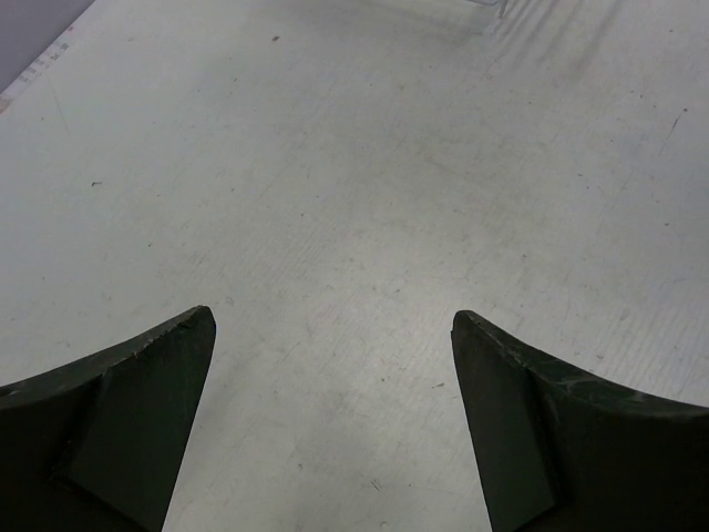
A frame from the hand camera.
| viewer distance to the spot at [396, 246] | 29.4 centimeters |
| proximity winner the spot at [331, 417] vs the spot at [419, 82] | the spot at [331, 417] |
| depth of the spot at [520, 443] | 9.1 centimeters |
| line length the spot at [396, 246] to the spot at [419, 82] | 14.4 centimeters |
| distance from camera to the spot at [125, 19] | 45.5 centimeters |
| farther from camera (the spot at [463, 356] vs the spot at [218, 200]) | the spot at [218, 200] |
